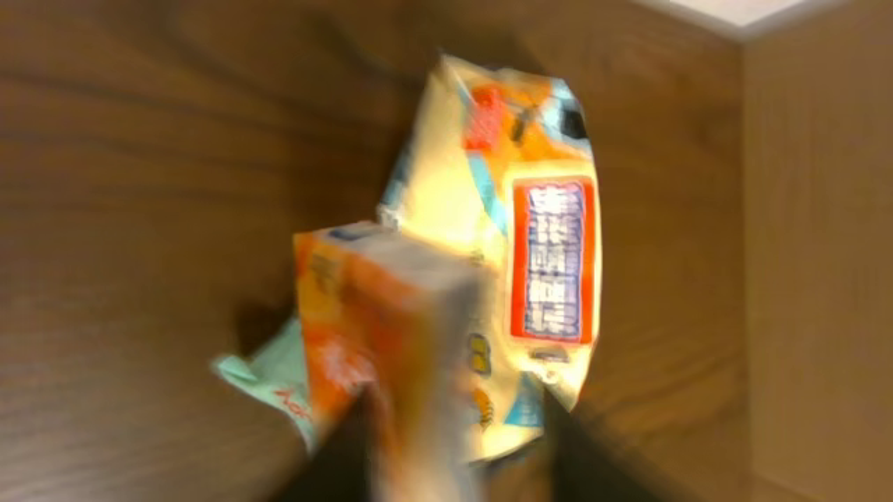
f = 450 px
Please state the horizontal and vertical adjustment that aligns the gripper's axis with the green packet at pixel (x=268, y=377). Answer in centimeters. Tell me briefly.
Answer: Move 6.7 centimetres left and 4.6 centimetres down.
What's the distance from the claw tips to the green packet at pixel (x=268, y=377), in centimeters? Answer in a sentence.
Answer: The green packet at pixel (x=268, y=377) sits 10.4 centimetres from the gripper's fingertips.
